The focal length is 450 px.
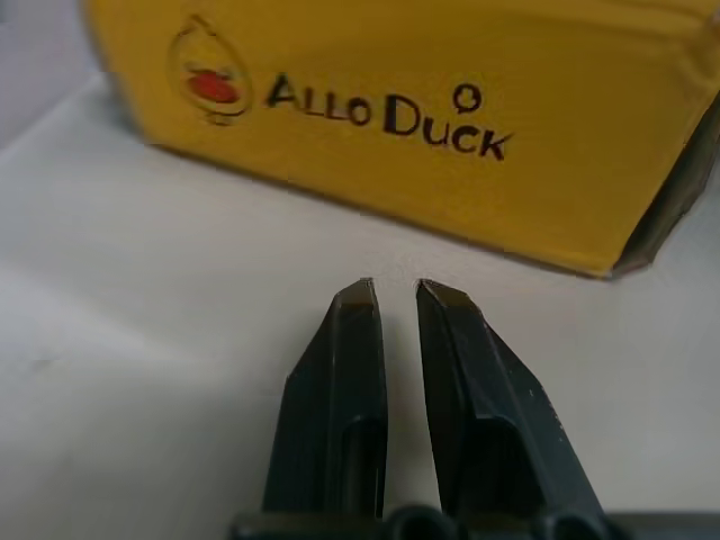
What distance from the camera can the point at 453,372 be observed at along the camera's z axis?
6.8cm

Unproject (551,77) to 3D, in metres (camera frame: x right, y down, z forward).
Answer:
(0.039, -0.040, 0.090)

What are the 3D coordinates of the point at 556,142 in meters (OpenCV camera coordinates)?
(0.044, -0.029, 0.099)

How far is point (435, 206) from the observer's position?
0.123m

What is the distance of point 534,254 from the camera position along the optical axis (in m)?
0.125

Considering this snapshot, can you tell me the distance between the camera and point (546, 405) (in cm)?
6.6

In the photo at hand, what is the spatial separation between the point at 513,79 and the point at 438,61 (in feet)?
0.054

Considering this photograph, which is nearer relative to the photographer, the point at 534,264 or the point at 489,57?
the point at 489,57

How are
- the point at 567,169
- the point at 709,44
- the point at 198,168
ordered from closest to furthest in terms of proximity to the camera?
1. the point at 709,44
2. the point at 567,169
3. the point at 198,168

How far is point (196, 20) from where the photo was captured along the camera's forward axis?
0.112 m

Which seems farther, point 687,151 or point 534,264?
point 534,264

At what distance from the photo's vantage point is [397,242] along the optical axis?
13.4cm

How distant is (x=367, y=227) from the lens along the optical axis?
0.136 m

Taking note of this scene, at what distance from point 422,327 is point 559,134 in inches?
2.07

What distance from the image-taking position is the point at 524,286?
0.128m

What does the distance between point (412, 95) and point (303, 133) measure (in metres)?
0.036

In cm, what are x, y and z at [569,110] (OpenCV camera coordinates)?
(4.5, -3.4, 9.3)

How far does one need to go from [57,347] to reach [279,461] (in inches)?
3.54

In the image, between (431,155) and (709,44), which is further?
(431,155)

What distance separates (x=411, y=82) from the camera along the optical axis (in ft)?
0.329

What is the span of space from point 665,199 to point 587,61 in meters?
0.043

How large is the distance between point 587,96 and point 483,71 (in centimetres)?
2.2

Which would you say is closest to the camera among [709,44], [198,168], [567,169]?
[709,44]
